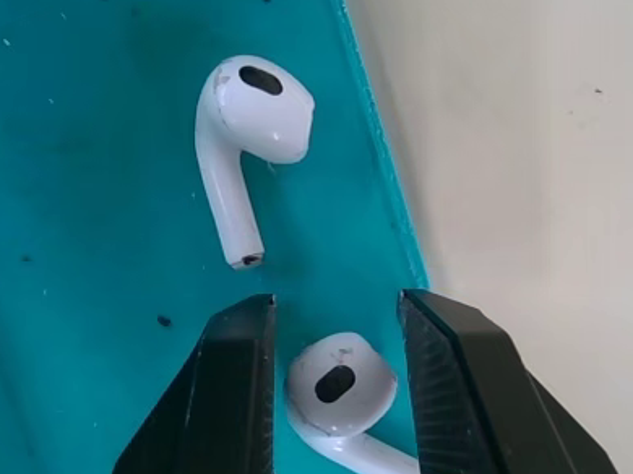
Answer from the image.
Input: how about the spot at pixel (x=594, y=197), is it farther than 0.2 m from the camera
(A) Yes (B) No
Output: B
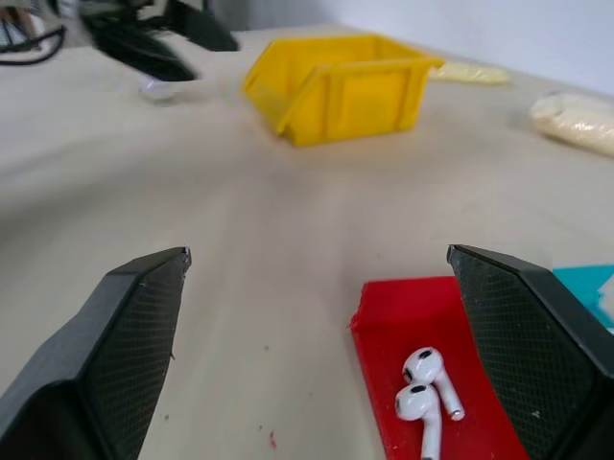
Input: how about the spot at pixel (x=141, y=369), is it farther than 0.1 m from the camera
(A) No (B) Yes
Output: A
